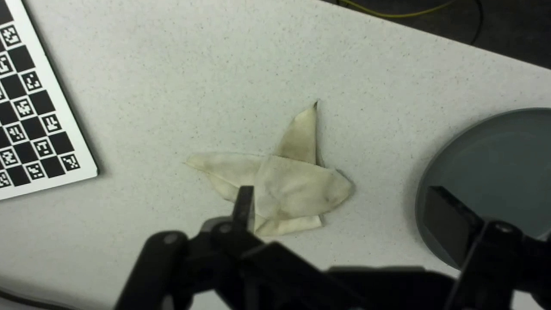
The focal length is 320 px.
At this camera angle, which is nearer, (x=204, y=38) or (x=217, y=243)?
(x=217, y=243)

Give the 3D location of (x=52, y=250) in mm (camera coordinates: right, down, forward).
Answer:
(-392, 167, 555)

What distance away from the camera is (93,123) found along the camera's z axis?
18.20 inches

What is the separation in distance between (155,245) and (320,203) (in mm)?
370

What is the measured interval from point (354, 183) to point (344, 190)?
0.019 m

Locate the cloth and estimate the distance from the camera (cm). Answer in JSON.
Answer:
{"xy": [301, 184], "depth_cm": 44.5}

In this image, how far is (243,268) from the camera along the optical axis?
0.096 metres

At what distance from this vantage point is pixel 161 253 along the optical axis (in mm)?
101

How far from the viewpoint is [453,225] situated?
13.3 cm

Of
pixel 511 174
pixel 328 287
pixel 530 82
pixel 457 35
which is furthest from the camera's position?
pixel 457 35

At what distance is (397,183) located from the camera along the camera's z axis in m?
0.457

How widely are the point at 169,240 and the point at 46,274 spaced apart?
0.633m

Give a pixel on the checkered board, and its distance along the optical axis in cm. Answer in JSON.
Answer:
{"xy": [25, 121], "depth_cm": 45.7}

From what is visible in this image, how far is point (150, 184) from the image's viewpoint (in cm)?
49.2

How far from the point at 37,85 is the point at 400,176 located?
525 mm

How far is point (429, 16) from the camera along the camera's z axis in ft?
3.853

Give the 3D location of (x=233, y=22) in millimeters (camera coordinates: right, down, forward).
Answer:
(-55, -168, 399)

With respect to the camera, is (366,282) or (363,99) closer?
(366,282)

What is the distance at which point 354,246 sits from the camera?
0.503m

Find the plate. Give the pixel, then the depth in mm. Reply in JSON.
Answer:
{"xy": [507, 172], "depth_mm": 428}
